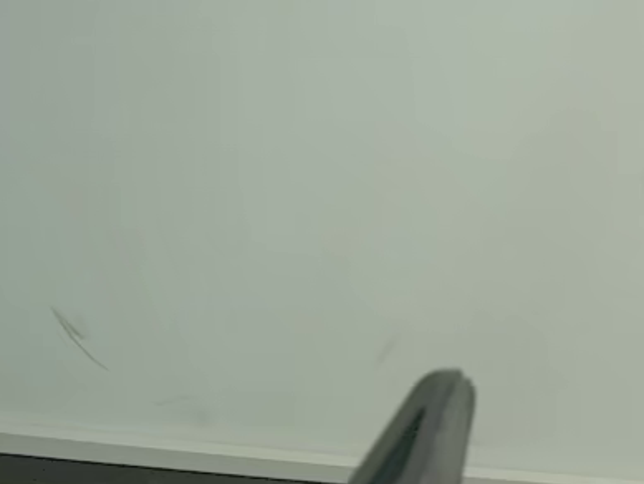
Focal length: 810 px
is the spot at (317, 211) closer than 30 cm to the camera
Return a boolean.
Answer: false
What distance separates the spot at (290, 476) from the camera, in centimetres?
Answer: 79.9 cm
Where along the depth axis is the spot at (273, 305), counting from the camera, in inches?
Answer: 29.2 in
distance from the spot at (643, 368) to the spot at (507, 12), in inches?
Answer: 13.0 in
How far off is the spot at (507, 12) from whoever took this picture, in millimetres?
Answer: 603 mm
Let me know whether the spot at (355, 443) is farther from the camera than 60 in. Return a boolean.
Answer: false
